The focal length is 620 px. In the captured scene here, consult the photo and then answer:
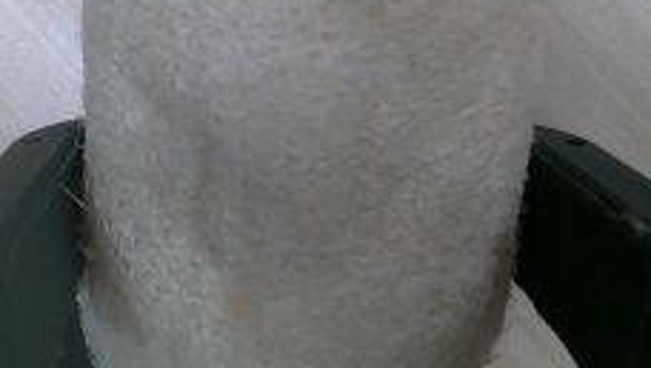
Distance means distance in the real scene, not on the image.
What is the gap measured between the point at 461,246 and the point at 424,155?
0.046ft

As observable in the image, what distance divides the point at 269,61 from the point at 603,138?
0.087 meters

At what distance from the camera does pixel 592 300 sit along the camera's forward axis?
0.085 metres

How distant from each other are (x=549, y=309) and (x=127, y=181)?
0.202 ft

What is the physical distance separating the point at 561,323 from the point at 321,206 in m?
0.042

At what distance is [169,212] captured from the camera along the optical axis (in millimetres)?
73

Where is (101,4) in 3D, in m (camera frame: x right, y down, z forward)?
(-0.026, -0.021, 0.068)

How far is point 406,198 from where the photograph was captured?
73 mm

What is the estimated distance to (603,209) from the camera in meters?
0.080

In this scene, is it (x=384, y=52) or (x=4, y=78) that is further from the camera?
(x=4, y=78)

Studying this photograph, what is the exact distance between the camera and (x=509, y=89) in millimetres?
73

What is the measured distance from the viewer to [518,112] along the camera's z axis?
7.6cm

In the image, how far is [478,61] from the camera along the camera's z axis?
0.228ft

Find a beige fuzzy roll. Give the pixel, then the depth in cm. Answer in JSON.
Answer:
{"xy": [306, 135], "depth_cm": 6.7}

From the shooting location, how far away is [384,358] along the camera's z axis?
81 mm

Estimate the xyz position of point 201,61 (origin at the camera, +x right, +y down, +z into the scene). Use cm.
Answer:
(-1.3, -1.3, 6.5)

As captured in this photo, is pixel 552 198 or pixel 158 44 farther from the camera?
pixel 552 198

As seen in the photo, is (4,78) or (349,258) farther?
(4,78)
